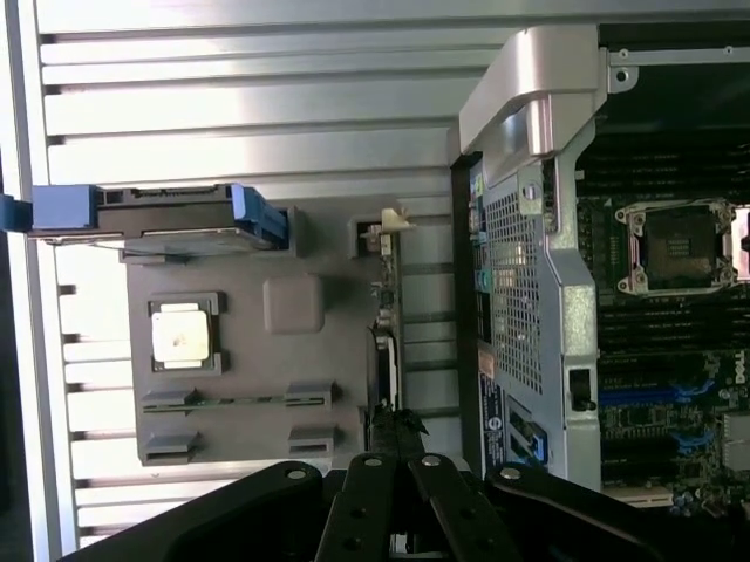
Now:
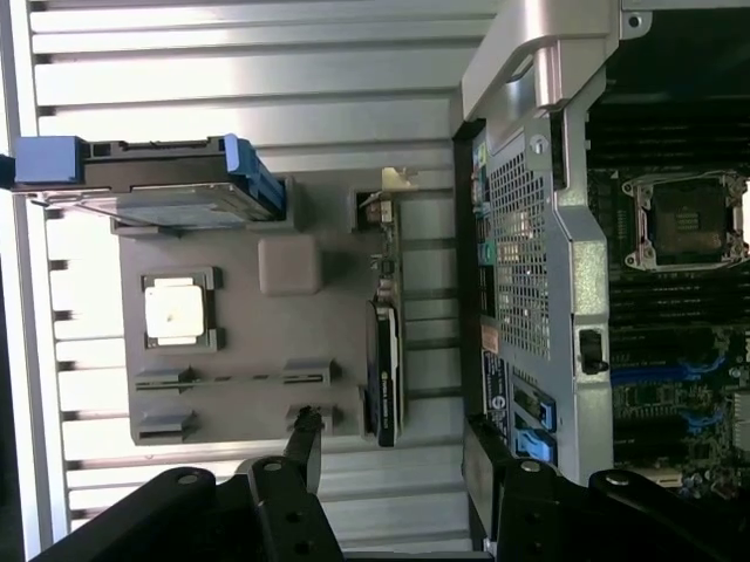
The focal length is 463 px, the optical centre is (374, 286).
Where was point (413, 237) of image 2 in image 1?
[411, 261]
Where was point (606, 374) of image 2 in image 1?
[594, 411]
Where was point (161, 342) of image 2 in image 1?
[167, 365]
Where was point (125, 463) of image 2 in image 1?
[133, 481]
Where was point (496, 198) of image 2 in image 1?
[492, 229]
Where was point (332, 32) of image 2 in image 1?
[333, 62]
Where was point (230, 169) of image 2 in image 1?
[237, 216]
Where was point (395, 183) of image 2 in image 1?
[394, 223]
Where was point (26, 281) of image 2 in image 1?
[36, 305]
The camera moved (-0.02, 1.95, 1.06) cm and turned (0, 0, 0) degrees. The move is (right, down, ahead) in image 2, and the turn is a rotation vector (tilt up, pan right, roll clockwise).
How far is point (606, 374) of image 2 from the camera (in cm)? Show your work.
Same point in image 1: (594, 411)
Lens distortion: small
Without the rotation = (594, 411) rotated by (0, 0, 0) degrees = (594, 411)
Parallax in y = 411 - 374 = 37 px
Pixels from centre = 411 - 286 = 125 px
Depth = (focal length * move down - pixels from centre * move ahead) / parallax = (463 * 1.95 - 125 * 1.06) / 37 = (902.85 - 132.5) / 37 = 770.35 / 37 = 20.8 cm
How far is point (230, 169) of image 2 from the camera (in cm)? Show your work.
Same point in image 1: (237, 216)
Lens distortion: small
Without the rotation = (237, 216) rotated by (0, 0, 0) degrees = (237, 216)
Parallax in y = 216 - 169 = 47 px
Pixels from centre = 216 - 286 = -70 px
Depth = (focal length * move down - pixels from centre * move ahead) / parallax = (463 * 1.95 - (-70) * 1.06) / 47 = (902.85 - (-74.2)) / 47 = 977.05 / 47 = 20.8 cm
